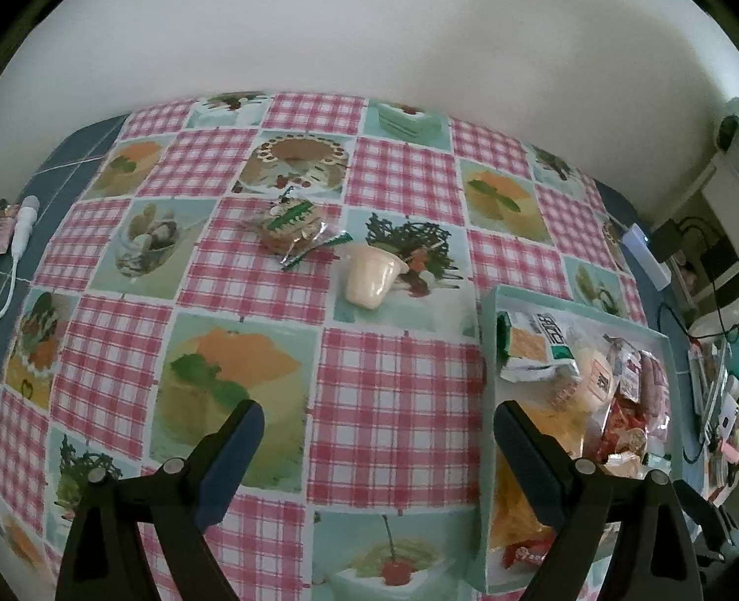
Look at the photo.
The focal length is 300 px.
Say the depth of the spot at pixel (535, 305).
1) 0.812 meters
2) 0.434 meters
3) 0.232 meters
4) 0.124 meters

3

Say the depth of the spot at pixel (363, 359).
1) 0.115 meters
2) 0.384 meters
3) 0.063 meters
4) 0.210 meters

4

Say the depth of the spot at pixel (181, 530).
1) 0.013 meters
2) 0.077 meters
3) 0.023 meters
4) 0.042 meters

4

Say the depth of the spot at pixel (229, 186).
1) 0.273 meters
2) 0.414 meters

1

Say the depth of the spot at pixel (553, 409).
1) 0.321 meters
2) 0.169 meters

2

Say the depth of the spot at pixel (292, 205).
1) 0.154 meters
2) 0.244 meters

2

